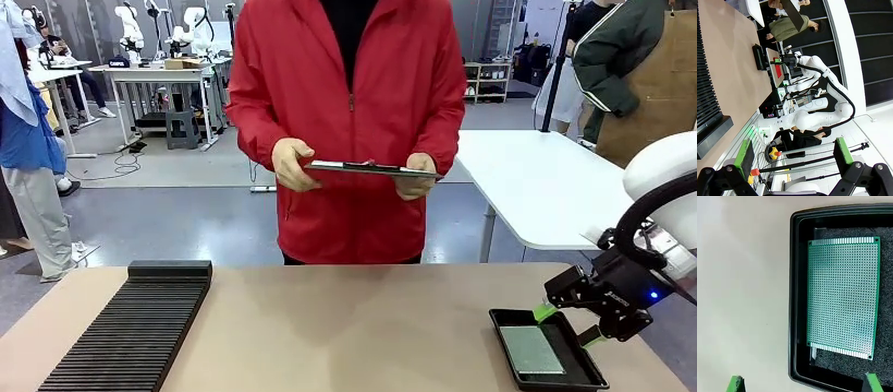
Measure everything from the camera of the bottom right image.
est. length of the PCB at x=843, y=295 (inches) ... 4.8
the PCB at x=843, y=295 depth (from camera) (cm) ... 20.9
